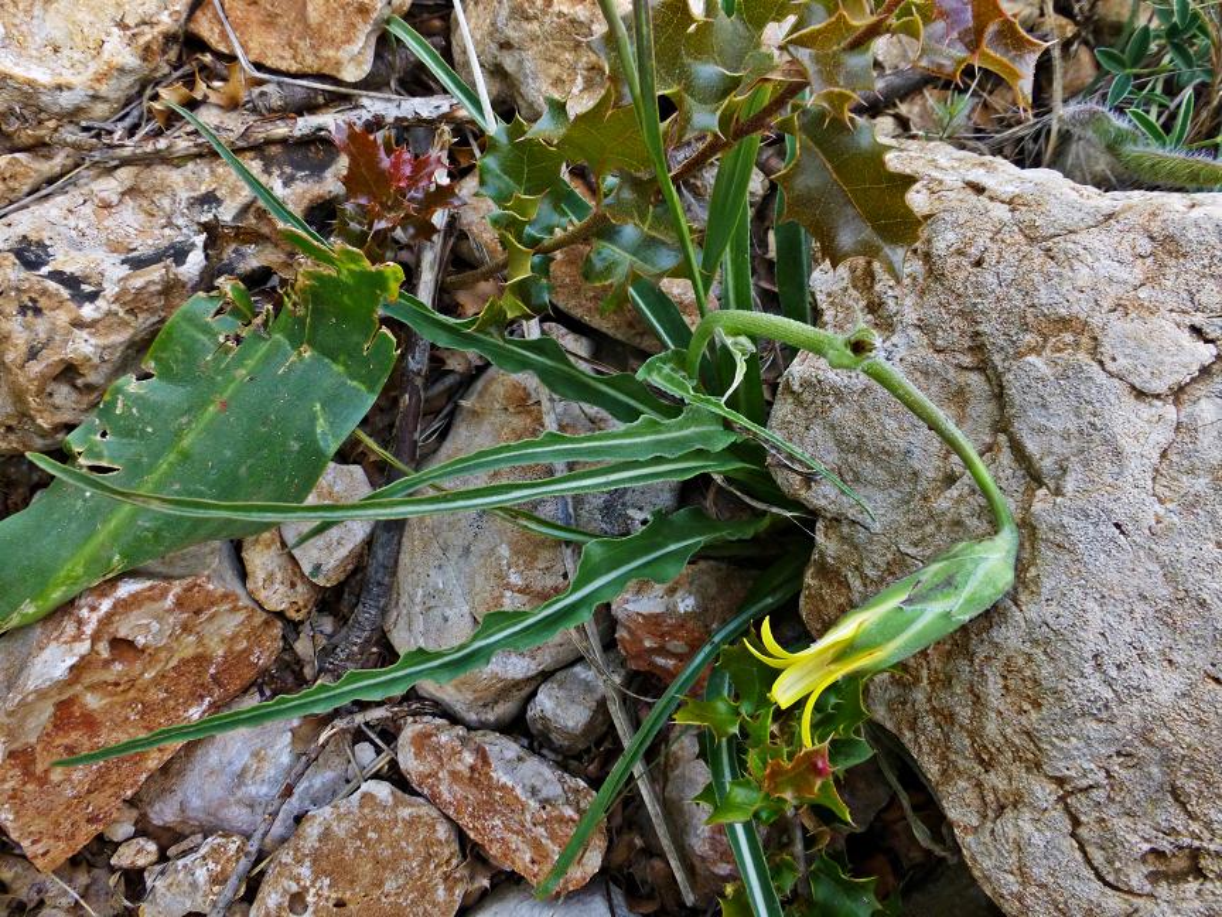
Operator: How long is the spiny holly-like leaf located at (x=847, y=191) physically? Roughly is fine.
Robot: 5 cm
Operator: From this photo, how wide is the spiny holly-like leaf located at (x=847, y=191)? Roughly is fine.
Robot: 3 cm
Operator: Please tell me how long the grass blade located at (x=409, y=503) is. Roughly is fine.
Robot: 19 cm
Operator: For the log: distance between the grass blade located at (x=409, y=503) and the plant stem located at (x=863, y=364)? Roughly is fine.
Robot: 12 cm
